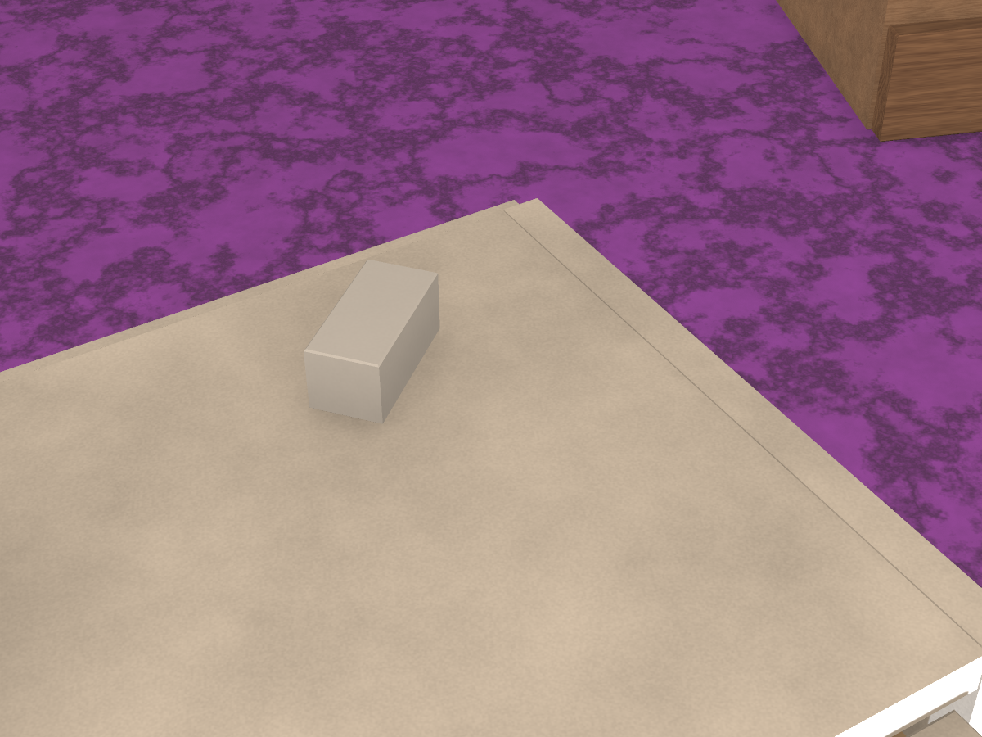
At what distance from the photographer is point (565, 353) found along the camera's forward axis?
16.04 inches

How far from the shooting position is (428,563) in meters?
0.349

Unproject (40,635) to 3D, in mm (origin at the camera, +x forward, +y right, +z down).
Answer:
(334, -97, 57)

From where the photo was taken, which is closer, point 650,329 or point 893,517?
point 893,517

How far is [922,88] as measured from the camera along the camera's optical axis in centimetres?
278.5

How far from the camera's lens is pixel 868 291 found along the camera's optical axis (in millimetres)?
2490

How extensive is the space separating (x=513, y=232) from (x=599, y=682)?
0.166 m

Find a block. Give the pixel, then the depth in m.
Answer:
[372,341], 0.381 m

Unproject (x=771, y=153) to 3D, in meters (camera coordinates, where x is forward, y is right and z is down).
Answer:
(2.818, 0.507, -0.389)

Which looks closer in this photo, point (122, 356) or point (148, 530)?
point (148, 530)

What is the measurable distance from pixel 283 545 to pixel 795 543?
0.116 m

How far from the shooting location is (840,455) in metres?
2.191

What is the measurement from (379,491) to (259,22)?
299.6cm

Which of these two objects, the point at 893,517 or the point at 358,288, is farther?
the point at 358,288

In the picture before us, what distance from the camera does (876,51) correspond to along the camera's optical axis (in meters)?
2.789

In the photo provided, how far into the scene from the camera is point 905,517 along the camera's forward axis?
2.095 m

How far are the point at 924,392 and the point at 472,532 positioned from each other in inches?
80.44

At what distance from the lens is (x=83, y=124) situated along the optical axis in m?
2.916
